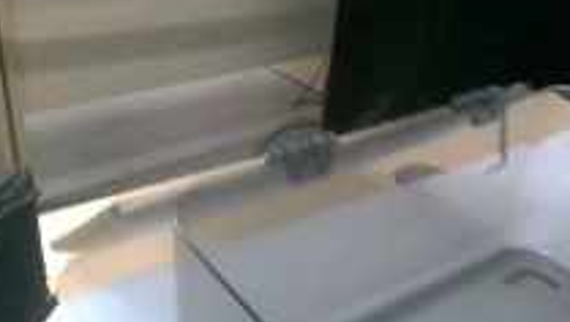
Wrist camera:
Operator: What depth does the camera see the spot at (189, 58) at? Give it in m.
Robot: 1.58
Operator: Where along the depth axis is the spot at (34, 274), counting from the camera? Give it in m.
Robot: 0.09
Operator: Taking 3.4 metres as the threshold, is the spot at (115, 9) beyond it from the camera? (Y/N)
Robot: N.
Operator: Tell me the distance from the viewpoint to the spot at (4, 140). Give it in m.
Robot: 1.36
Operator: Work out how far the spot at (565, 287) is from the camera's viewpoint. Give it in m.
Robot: 0.32
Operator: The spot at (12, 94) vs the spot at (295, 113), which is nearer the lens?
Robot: spot at (12, 94)
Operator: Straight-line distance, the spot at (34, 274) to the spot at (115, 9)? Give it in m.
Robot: 1.41
